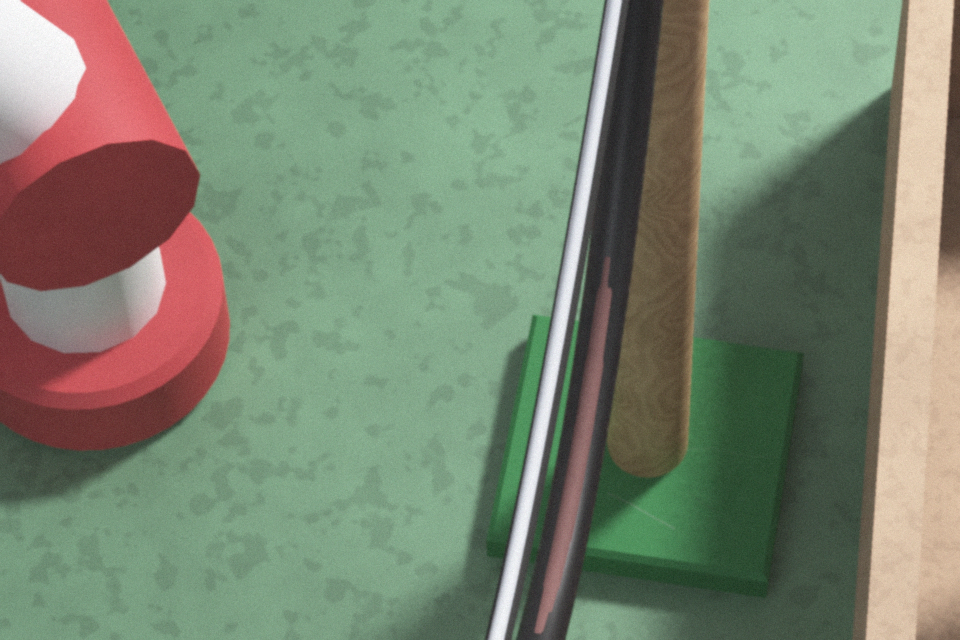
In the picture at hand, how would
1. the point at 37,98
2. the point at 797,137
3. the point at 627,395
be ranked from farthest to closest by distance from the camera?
the point at 797,137
the point at 627,395
the point at 37,98

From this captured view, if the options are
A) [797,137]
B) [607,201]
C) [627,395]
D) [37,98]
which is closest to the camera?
[607,201]

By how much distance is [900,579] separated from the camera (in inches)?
39.96

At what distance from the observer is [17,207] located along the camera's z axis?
3.469 feet

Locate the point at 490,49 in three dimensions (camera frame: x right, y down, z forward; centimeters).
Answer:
(0.4, -9.7, 126.6)

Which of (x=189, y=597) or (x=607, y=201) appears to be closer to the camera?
(x=607, y=201)

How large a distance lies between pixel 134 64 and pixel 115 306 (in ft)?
0.310

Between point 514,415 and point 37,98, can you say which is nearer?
point 37,98

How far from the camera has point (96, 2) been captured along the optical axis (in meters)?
1.098

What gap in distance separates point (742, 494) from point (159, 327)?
0.199 meters

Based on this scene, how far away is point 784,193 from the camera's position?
4.036 feet

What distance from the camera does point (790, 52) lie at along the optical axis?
126.2cm

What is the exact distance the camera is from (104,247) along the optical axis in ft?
3.592

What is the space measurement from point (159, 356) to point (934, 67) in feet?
0.882

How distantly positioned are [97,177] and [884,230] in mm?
277

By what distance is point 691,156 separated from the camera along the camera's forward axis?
3.297ft

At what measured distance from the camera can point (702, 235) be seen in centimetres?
122.2

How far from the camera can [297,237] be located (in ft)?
4.021

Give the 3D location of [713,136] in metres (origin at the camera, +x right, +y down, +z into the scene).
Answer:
(0.082, -0.065, 1.243)

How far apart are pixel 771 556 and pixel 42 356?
247mm

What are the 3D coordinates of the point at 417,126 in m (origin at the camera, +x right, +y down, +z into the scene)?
(-0.022, -0.068, 1.249)

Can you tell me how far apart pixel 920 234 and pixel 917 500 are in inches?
3.64
